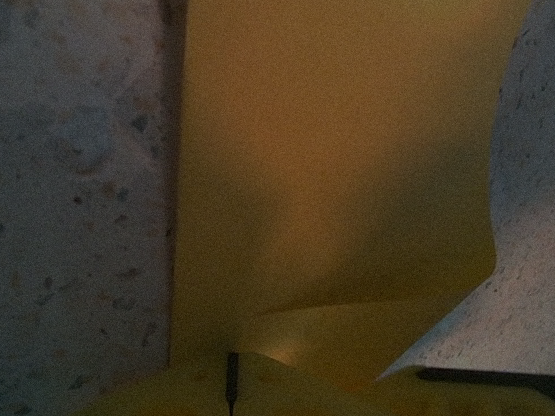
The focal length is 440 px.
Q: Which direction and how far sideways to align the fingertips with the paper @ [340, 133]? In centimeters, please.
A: Probably 2.1 centimetres to the right.
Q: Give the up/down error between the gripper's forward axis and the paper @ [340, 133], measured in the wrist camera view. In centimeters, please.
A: The paper @ [340, 133] is 4.7 centimetres up.
